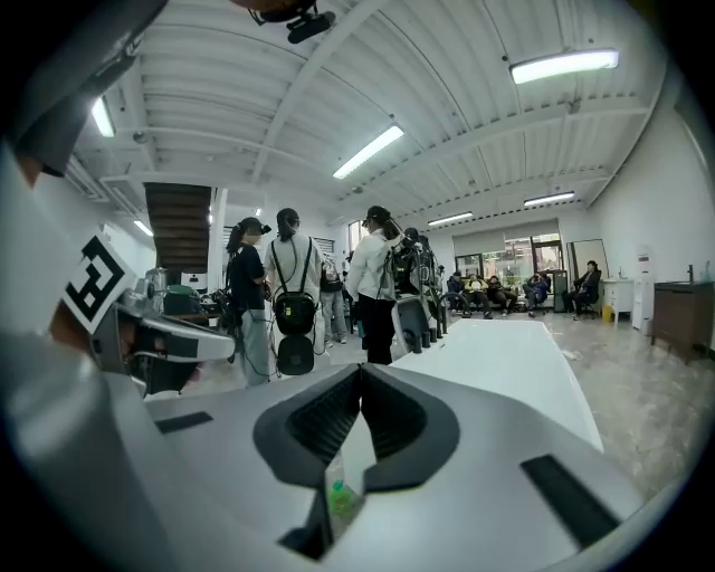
Depth check: which is nearer the camera, point (304,129) or point (261,272)? Answer: point (261,272)
Depth check: which is nearer the camera, point (251,245) or point (282,293)? Answer: point (282,293)
How far is point (382,241) from where the picture was taken? Give it in feet. Leave out the unit. Answer: 4.0
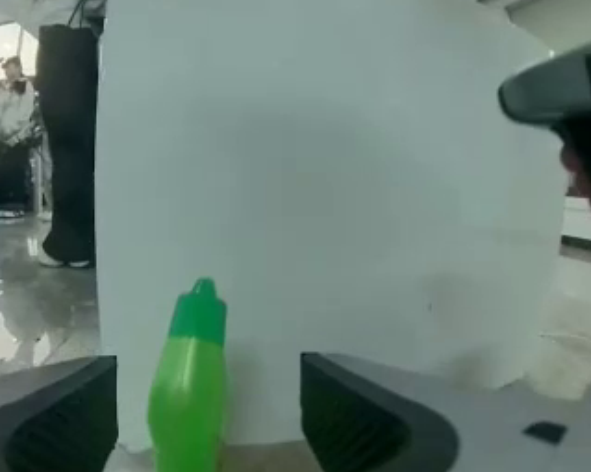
How far is point (282,256) from where the picture was taken? Give it in feet. Leave out the unit. Answer: 0.9
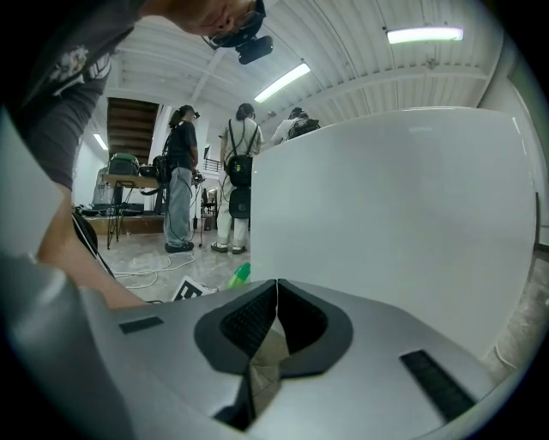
How far is point (305,97) from where the picture was taken? Give it in feet. Leave out the unit. Answer: 7.7
